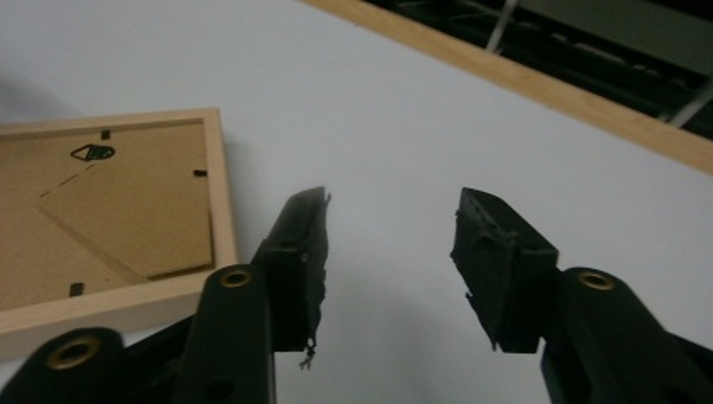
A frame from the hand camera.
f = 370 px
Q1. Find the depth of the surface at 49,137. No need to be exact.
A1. Its depth is about 20 centimetres.

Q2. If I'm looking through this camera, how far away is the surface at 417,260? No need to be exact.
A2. It's roughly 21 centimetres from the lens.

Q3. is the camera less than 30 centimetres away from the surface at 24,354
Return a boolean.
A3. true

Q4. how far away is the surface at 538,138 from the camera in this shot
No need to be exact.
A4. Approximately 30 centimetres.

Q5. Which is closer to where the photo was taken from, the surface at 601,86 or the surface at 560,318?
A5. That would be the surface at 560,318.

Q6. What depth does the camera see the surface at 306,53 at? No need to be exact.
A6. The camera is 33 centimetres from the surface at 306,53.

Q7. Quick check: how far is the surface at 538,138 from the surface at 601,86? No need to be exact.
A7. The distance is about 168 centimetres.

